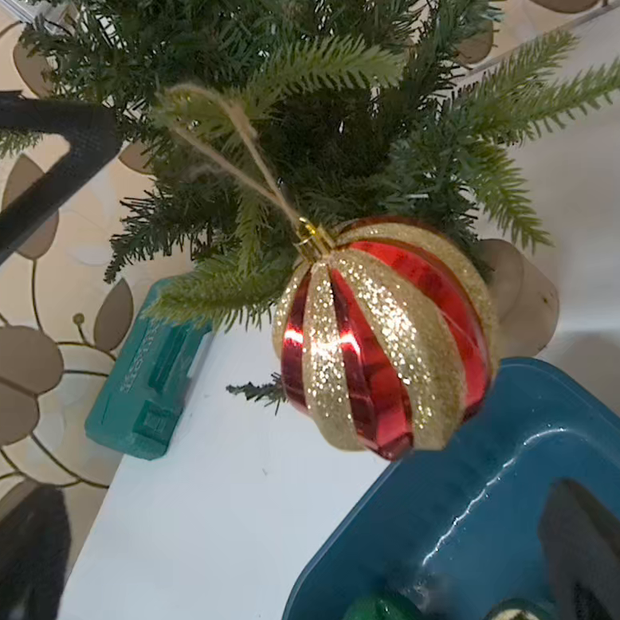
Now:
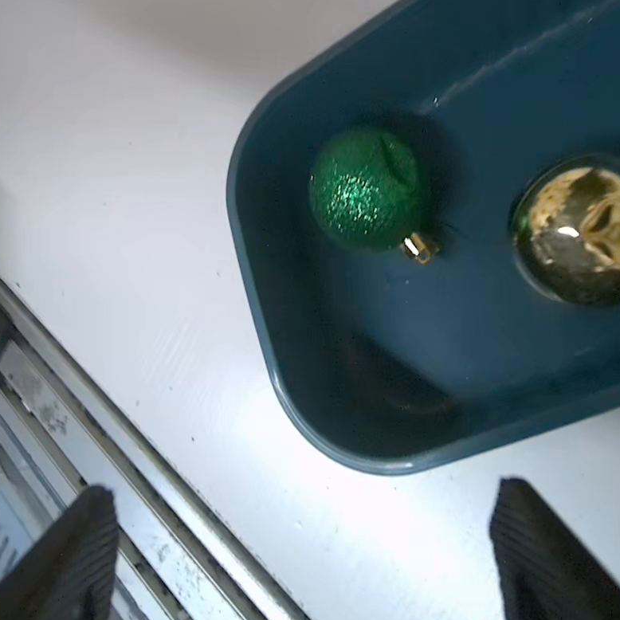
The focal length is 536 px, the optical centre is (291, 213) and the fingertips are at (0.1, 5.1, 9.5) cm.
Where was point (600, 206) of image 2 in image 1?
out of view
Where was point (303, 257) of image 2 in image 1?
out of view
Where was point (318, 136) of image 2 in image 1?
[341, 607]
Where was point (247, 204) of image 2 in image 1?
out of view
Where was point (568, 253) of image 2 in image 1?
out of view
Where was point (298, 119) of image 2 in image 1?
[325, 593]
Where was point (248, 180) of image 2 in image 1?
out of view
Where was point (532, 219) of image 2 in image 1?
out of view
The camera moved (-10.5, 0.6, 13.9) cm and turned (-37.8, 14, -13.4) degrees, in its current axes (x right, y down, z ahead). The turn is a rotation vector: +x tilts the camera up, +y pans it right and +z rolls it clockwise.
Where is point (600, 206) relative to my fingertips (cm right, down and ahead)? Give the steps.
Match in image 1: out of view, so can't triangulate
Estimated depth ≈ 19.6 cm
Right of the camera = (x - centre x) · depth / focal length = (600 - 291) · 19.6 / 536 = 11.3 cm
Down from the camera = (y - centre y) · depth / focal length = (206 - 213) · 19.6 / 536 = -0.3 cm
From the fingertips = (right, down, depth) - fingertips = (11.3, -0.3, 19.6) - (0.1, 5.1, 9.5) = (11.2, -5.4, 10.1) cm
Between the fingers? no
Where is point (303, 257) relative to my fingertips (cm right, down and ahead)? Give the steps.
Match in image 1: out of view, so can't triangulate
Estimated depth ≈ 29.4 cm
Right of the camera = (x - centre x) · depth / focal length = (303 - 291) · 29.4 / 536 = 0.7 cm
Down from the camera = (y - centre y) · depth / focal length = (257 - 213) · 29.4 / 536 = 2.4 cm
From the fingertips = (right, down, depth) - fingertips = (0.7, 2.4, 29.4) - (0.1, 5.1, 9.5) = (0.6, -2.7, 19.9) cm
Between the fingers? no
